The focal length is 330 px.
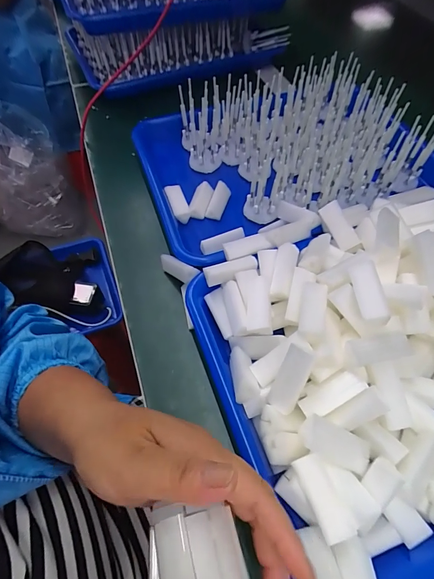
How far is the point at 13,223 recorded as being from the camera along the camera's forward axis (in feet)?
4.06

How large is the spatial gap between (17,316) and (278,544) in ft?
0.98

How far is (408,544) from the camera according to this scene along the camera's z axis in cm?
20.3

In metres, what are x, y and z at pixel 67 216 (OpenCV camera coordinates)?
(-0.549, -0.266, 1.216)

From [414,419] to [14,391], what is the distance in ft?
0.97

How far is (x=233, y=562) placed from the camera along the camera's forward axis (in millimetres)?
156

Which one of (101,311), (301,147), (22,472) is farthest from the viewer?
(101,311)

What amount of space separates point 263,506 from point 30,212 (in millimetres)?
1319

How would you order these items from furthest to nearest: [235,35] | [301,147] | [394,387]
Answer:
[235,35]
[301,147]
[394,387]

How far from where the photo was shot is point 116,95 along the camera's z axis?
48.7 centimetres

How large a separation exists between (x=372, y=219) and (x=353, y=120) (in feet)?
0.59

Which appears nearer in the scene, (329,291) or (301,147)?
(329,291)

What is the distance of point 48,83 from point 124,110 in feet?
2.35

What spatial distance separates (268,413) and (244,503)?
0.231ft

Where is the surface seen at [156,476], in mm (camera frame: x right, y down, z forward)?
(-28, 86, 153)

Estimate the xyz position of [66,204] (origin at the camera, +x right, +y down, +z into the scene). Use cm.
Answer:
(-54.3, -30.4, 119.4)

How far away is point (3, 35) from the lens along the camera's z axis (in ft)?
2.92

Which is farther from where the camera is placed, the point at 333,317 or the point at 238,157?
the point at 238,157

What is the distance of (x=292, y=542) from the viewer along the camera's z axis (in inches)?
6.04

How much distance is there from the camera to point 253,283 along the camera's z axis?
10.86 inches

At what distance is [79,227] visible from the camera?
1.24m

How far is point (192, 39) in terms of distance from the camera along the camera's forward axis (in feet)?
1.71
